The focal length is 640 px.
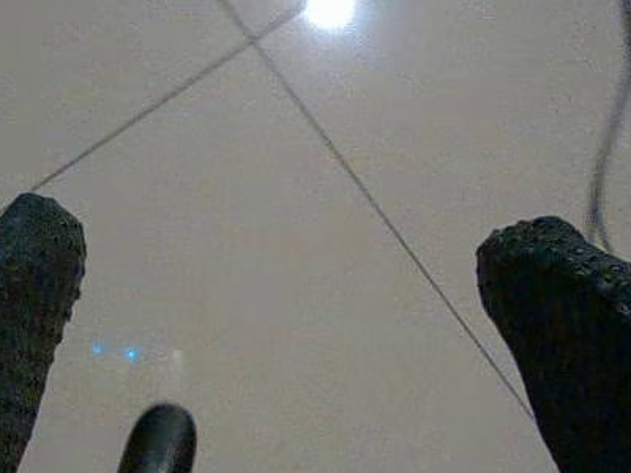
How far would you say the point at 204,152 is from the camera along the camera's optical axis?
68.9 cm

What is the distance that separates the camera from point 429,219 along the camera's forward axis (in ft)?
2.422

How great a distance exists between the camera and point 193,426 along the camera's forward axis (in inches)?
25.50

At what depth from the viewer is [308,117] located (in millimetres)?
718

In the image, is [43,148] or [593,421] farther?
[43,148]

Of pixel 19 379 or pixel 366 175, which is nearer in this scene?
pixel 19 379

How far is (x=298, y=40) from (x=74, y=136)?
11.02 inches

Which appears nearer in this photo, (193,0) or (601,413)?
(601,413)

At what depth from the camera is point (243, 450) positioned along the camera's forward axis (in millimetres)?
663

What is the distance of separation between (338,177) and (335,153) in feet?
0.091

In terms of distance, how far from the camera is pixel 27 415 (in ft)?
0.272

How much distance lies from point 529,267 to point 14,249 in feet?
0.228

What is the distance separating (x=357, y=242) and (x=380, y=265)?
37 millimetres

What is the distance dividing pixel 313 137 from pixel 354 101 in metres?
0.068

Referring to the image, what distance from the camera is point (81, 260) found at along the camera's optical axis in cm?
10.1

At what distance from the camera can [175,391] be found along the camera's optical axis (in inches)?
25.76

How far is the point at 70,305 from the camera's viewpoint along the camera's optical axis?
0.099 m

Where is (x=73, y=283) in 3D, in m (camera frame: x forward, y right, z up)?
(0.099, -0.039, -0.008)

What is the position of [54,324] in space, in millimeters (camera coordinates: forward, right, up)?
(91, -39, -13)

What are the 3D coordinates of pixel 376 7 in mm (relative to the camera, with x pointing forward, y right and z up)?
(749, 71, 273)

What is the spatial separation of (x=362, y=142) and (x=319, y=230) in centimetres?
11.5
